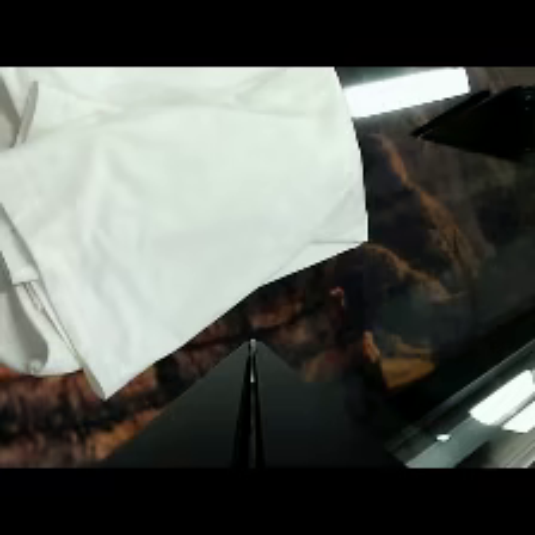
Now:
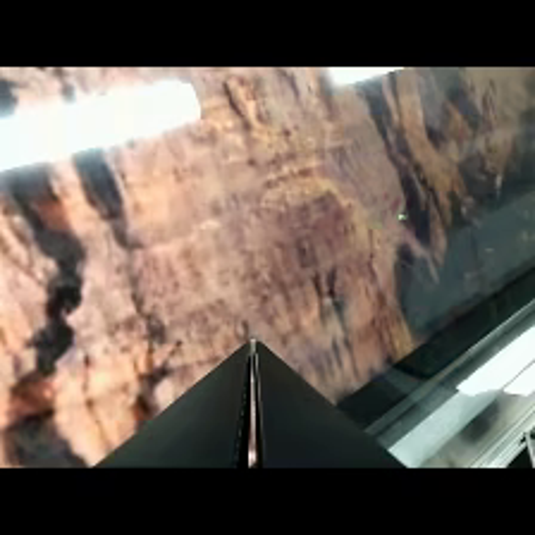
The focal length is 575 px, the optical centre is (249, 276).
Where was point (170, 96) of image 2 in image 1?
[204, 119]
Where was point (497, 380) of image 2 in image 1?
[498, 416]
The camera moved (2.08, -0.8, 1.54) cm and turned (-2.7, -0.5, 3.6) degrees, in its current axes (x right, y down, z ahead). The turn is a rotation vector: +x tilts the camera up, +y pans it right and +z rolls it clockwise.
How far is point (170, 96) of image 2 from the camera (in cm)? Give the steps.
Same point in image 1: (204, 119)
Lens distortion: small
Corrected for the turn = (204, 119) rotated by (2.7, 0.5, -3.6) degrees = (198, 93)
Shift in x = 198 − 170 = 28 px
Pixels from centre = 198 − 249 = -51 px
Depth = (focal length × move right − pixels from centre × move ahead) ÷ shift = (575 × 2.08 − (-51) × 1.54) ÷ 28 = (1196 − (-78.54)) ÷ 28 = 1274.54 ÷ 28 = 45.5 cm
